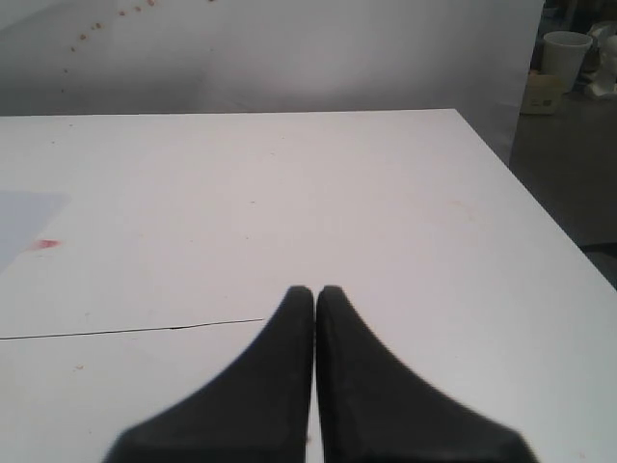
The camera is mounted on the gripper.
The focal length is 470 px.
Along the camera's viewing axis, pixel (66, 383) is 303 millimeters out.
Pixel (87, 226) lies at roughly 442 millimeters from the camera.
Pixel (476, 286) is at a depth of 385 millimeters.
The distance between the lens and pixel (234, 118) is 663 millimeters.
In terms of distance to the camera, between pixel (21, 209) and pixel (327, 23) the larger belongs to pixel (327, 23).
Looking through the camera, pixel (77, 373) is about 309 millimeters away.
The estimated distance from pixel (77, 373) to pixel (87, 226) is 170 millimeters.
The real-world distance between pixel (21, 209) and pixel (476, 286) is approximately 423 millimeters.
